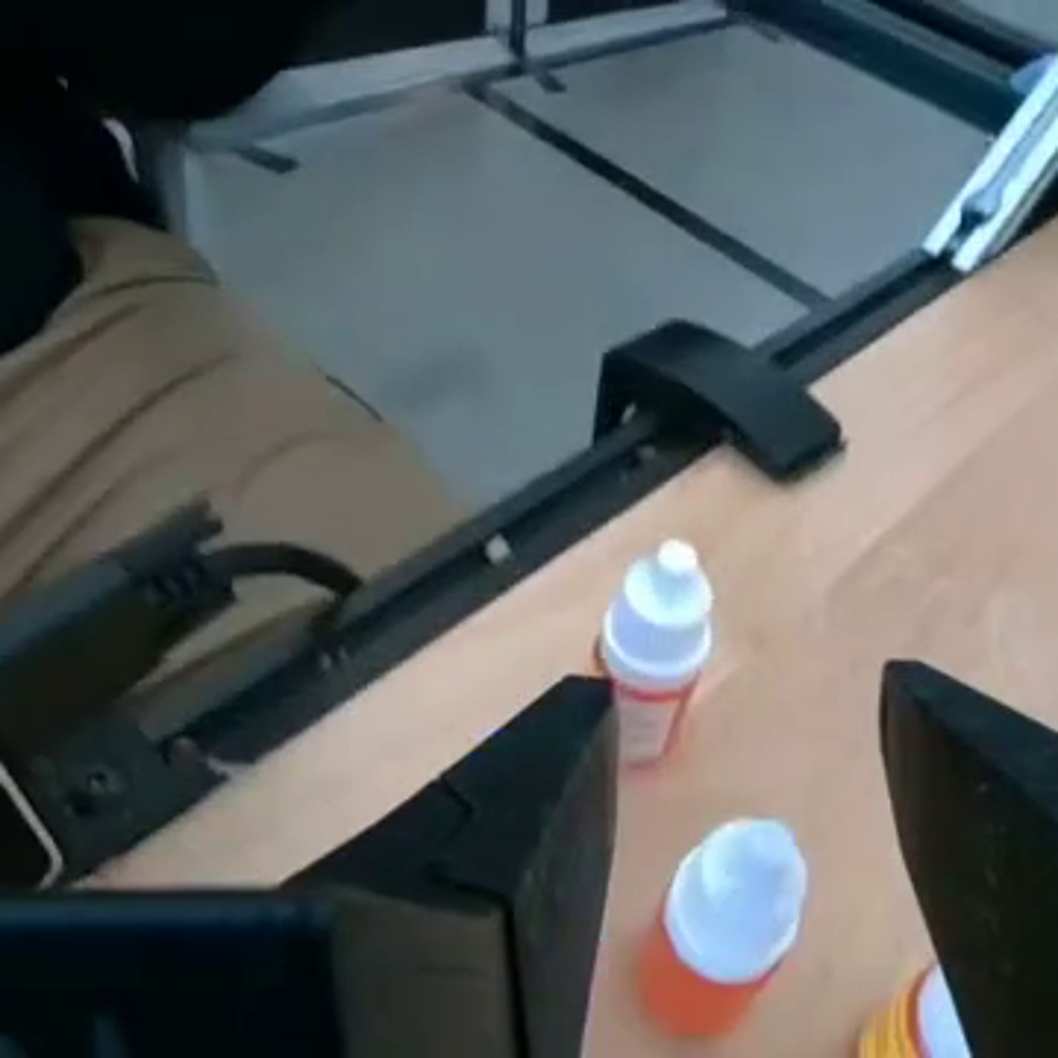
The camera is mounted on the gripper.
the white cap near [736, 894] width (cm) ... 2
